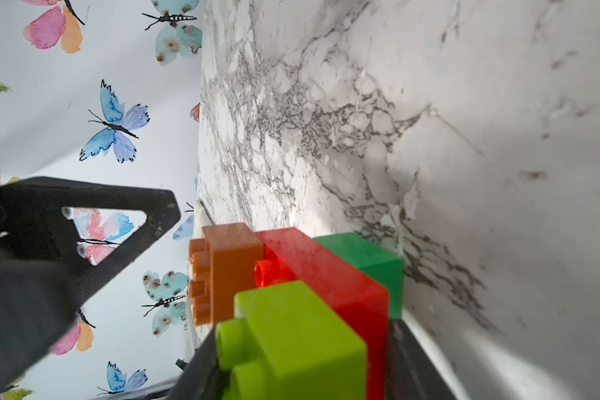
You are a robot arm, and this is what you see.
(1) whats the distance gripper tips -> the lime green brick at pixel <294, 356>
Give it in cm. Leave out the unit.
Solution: 3.6
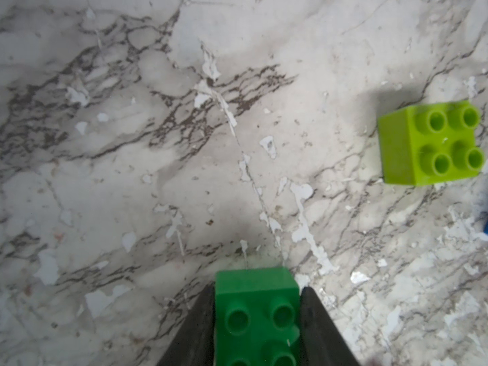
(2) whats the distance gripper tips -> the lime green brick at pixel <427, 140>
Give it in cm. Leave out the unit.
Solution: 9.5
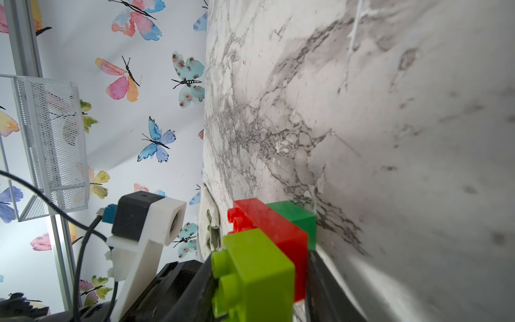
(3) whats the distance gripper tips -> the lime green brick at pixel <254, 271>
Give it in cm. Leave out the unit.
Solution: 3.6
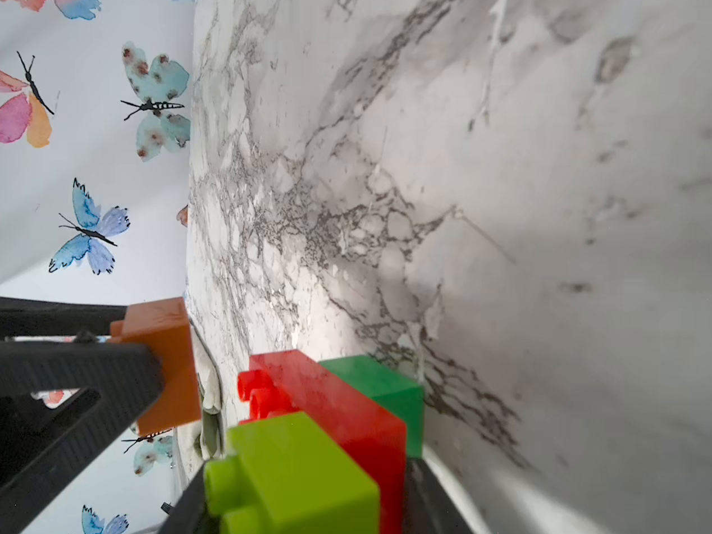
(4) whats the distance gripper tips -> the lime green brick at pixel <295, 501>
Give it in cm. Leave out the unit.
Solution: 3.6
